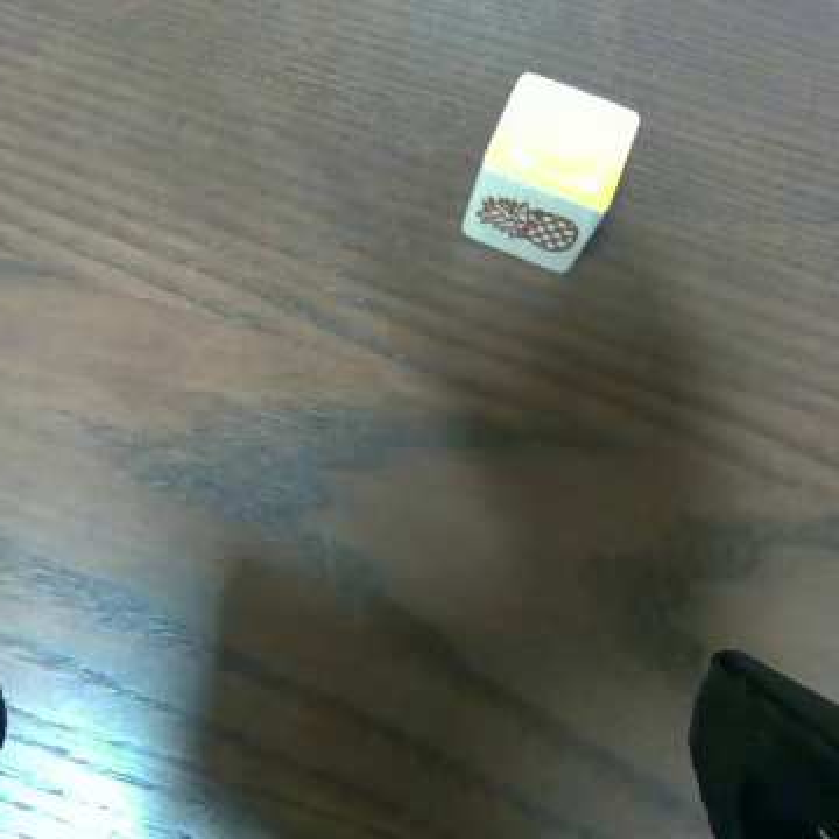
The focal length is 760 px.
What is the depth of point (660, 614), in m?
0.171
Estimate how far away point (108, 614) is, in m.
0.168
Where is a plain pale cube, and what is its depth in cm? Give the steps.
Position in the image: (565, 131)
Endpoints: (518, 255), (581, 92)
Apparent size = sqrt((581 - 518)**2 + (255 - 92)**2) = 175 px
Physical size ~ 4.0 cm
Distance from the camera = focal length * physical size / apparent size = 760 * 4.0 / 175 = 17.4 cm
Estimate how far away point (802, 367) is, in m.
0.190
